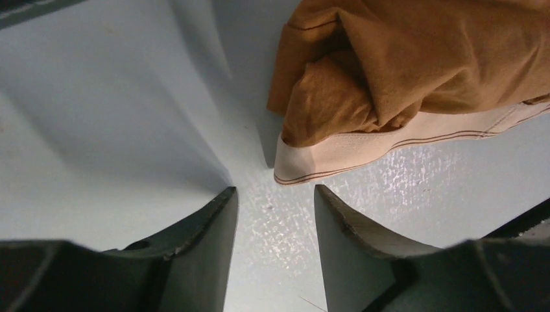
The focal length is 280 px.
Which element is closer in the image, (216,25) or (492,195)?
(216,25)

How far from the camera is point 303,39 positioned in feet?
0.341

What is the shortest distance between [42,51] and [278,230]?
0.144 meters

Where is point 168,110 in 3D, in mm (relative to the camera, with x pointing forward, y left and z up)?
(122, 47, 20)

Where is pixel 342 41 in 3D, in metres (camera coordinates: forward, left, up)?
(0.108, -0.025, 0.044)

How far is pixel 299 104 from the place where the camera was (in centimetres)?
10.4

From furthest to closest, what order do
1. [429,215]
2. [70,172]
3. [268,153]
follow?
1. [429,215]
2. [268,153]
3. [70,172]

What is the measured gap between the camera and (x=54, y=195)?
4.79 inches

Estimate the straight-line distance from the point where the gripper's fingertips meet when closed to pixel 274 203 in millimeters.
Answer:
20

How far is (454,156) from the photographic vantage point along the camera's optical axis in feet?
0.683

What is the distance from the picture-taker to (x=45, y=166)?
115mm

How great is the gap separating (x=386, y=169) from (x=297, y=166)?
0.081 meters

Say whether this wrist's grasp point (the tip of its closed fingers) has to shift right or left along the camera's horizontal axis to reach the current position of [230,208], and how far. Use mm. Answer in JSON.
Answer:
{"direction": "left", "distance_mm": 20}

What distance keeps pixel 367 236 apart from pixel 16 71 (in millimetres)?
131

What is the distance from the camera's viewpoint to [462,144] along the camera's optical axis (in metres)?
0.205

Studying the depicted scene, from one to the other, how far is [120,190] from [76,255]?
0.346 ft

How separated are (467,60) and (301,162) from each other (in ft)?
0.259

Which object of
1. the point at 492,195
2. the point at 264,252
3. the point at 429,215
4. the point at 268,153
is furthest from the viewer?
the point at 492,195

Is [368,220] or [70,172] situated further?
[70,172]

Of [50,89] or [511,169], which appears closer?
[50,89]

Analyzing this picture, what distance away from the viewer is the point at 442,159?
8.07 inches

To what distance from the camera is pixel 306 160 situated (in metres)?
0.138

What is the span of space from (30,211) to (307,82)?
13.1 cm

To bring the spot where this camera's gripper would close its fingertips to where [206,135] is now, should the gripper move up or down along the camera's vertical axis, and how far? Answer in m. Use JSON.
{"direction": "up", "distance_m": 0.029}

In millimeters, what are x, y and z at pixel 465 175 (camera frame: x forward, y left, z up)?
(225, -153, -16)

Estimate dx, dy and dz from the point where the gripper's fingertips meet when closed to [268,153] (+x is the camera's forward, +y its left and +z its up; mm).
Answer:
(1, 3, 21)

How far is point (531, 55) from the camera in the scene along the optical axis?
11.9cm
